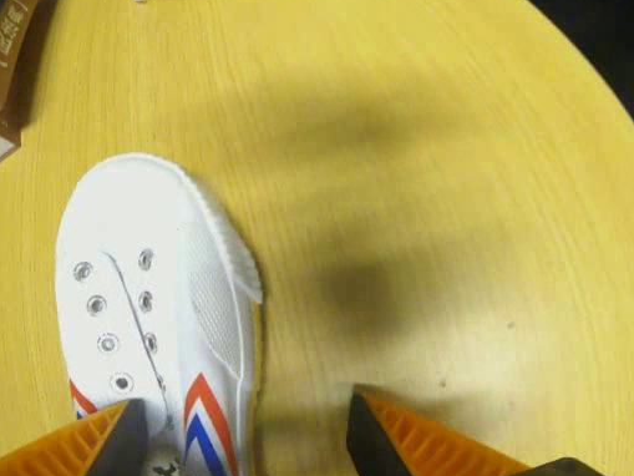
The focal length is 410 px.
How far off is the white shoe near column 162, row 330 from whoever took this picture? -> 5.6 inches
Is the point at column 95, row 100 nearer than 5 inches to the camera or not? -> No
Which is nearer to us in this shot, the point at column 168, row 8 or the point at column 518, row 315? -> The point at column 518, row 315
